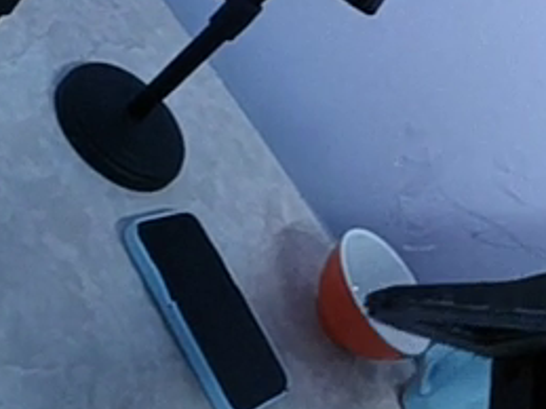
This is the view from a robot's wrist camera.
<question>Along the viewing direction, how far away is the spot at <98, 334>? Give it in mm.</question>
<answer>426 millimeters</answer>
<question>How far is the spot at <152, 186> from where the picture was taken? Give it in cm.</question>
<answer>53.6 centimeters</answer>
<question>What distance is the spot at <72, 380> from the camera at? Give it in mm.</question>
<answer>394 millimeters</answer>
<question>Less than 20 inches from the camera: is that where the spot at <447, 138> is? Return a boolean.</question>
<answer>false</answer>
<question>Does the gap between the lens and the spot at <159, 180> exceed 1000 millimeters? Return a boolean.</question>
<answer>false</answer>
